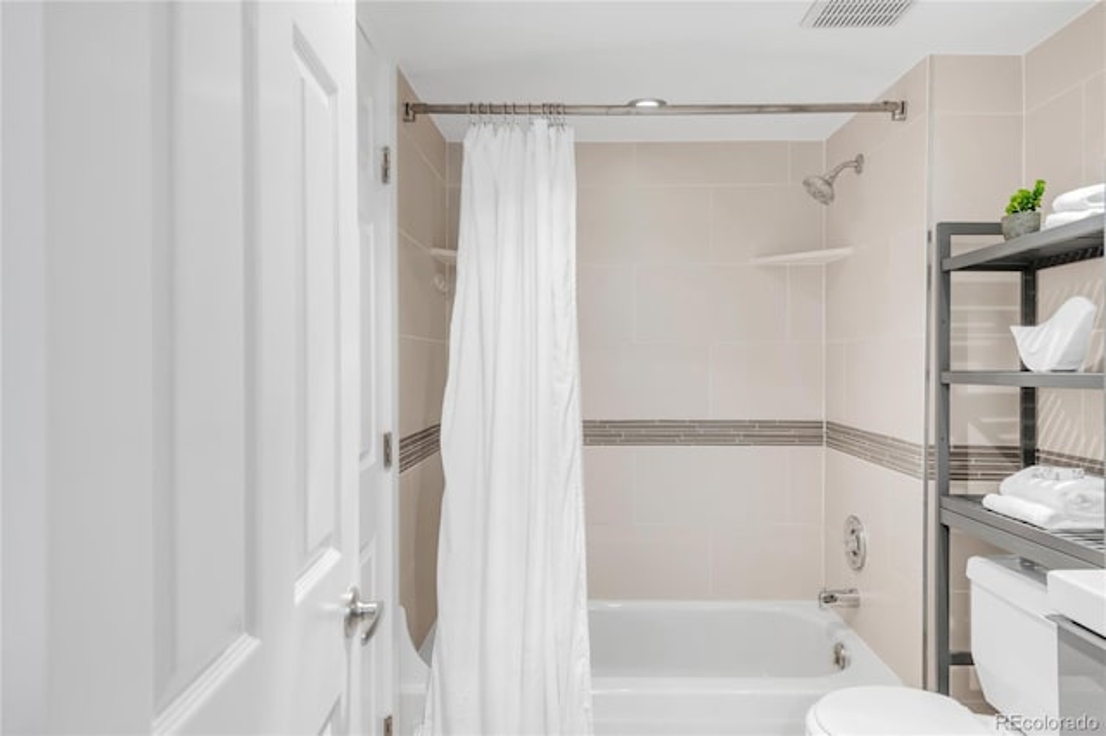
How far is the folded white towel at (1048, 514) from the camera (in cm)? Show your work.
Opposite edges: (981, 502), (1103, 528)
Actual size ≈ 27.5 cm
Size in pixels = sqrt((1103 - 981)^2 + (528 - 502)^2) = 125 px
Focal length ≈ 730 px
Distance from the camera = focal length * actual size / size in pixels = 730 * 27.5 / 125 = 160.6 cm
